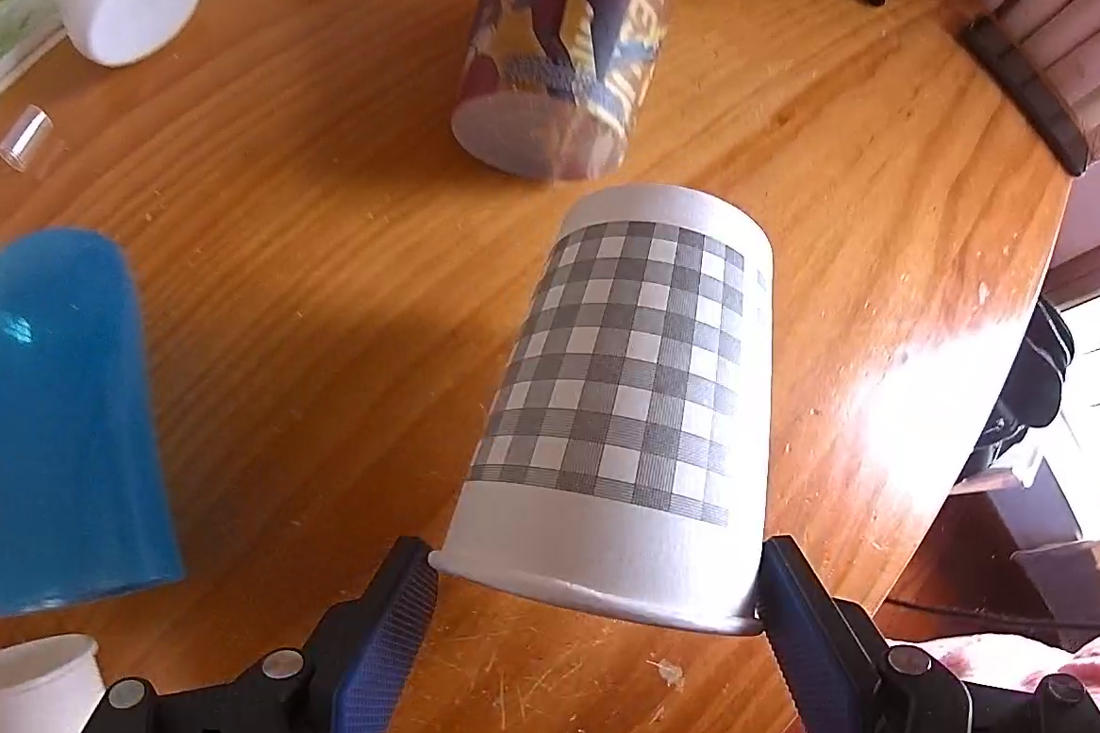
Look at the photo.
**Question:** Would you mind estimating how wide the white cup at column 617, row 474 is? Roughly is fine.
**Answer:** About 5 cm, judging by the image.

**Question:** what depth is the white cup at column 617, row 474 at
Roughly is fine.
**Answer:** Looks like 9 cm.

